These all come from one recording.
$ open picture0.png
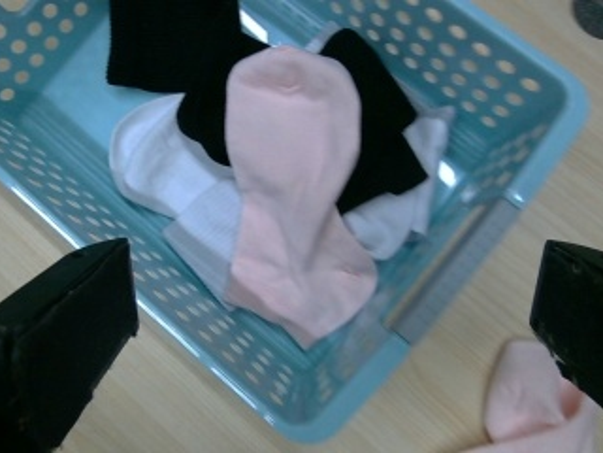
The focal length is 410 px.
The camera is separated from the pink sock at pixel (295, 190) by 23.3 centimetres.
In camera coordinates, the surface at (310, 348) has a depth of 26.0 centimetres.
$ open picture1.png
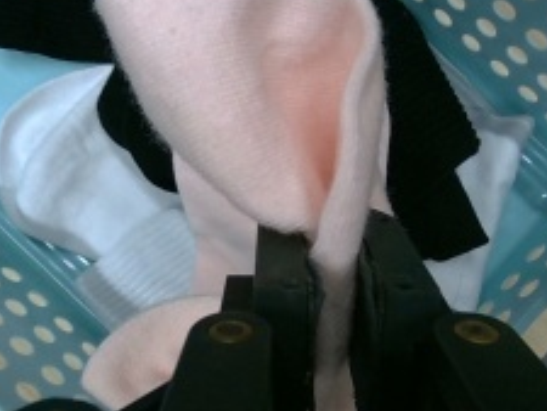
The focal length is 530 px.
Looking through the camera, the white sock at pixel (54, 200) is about 22.5 centimetres away.
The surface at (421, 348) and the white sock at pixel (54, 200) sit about 19.1 centimetres from each other.
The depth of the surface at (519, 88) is 20.8 centimetres.
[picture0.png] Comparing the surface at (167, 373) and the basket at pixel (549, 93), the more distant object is the surface at (167, 373).
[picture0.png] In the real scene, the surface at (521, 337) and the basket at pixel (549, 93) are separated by 14.8 centimetres, point to point.
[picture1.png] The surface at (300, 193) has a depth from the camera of 9.3 centimetres.
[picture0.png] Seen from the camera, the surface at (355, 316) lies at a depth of 26.0 centimetres.
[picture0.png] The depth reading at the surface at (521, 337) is 25.8 centimetres.
